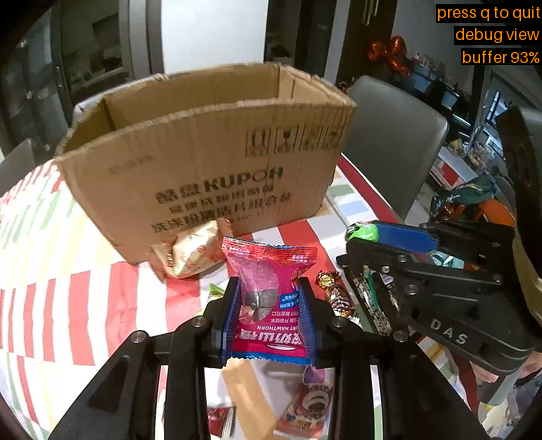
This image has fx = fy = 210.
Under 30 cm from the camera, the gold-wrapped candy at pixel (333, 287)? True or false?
True.
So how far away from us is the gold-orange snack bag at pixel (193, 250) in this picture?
16 cm.
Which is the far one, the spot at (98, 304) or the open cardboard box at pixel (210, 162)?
The spot at (98, 304).
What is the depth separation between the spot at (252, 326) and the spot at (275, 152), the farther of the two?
4 cm.
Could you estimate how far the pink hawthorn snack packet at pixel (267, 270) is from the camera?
12 cm.
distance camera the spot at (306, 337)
8 cm.
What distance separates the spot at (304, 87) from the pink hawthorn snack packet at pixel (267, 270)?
20 cm.
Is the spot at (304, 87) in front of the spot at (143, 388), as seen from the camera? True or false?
False.
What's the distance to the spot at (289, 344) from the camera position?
9 cm.
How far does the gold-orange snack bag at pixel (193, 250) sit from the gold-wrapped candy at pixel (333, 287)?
13 cm.
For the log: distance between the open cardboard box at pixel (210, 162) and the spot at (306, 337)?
12 cm.
